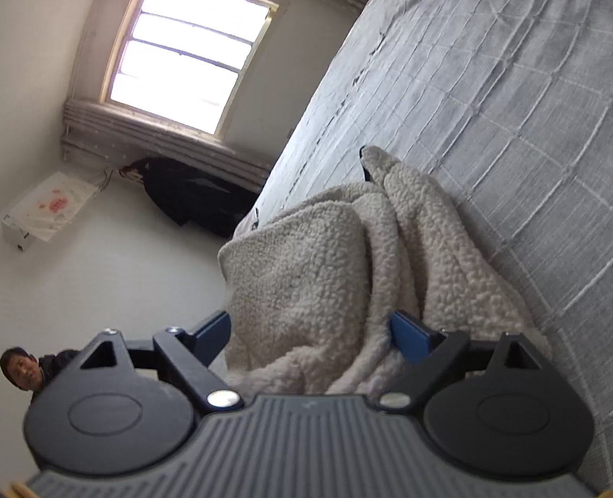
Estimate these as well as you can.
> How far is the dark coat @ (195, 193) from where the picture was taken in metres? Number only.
2.35
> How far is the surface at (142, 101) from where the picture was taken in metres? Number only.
2.19
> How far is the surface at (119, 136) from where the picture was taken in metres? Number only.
2.13
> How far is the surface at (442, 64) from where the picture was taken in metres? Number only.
0.32
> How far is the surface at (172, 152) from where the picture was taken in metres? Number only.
2.27
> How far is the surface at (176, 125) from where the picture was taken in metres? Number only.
2.29
